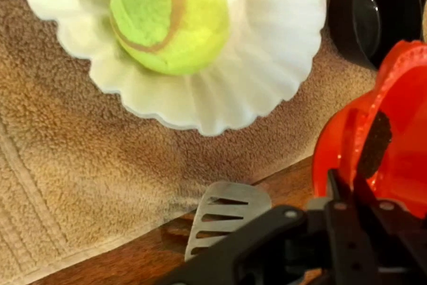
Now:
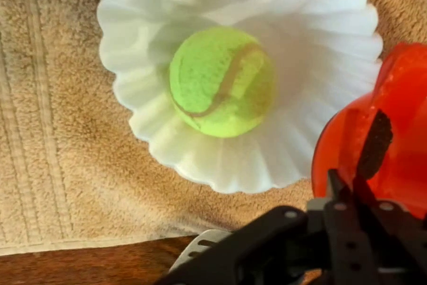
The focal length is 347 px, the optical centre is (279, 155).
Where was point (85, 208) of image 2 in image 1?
[72, 211]
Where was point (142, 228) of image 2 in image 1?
[143, 216]
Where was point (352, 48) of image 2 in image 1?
out of view
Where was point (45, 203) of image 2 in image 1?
[25, 220]
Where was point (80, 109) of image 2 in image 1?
[27, 96]
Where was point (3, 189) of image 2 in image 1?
out of view
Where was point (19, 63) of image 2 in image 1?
out of view
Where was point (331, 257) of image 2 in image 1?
on the gripper
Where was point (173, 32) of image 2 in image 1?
out of view
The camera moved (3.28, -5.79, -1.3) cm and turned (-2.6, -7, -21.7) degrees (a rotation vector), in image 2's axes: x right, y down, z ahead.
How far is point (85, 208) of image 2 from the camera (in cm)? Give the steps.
Match in image 1: (72, 211)
Lens distortion: small
Corrected for the turn = (72, 211) rotated by (2.6, 7, 21.7) degrees = (123, 125)
Parallax in y = 125 - 208 = -83 px
Pixels from centre = 125 - 155 = -30 px
Depth = (focal length × move down - pixels from centre × move ahead) / parallax = (347 × (-5.79) - (-30) × (-1.3)) / (-83) = (-2009.13 - 39) / (-83) = -2048.13 / (-83) = 24.7 cm
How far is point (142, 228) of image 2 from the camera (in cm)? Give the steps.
Match in image 1: (143, 216)
Lens distortion: small
Corrected for the turn = (143, 216) rotated by (2.6, 7, 21.7) degrees = (180, 154)
Parallax in y = 154 - 228 = -74 px
Pixels from centre = 154 - 155 = -1 px
Depth = (focal length × move down - pixels from centre × move ahead) / parallax = (347 × (-5.79) - (-1) × (-1.3)) / (-74) = (-2009.13 - 1.3) / (-74) = -2010.43 / (-74) = 27.2 cm
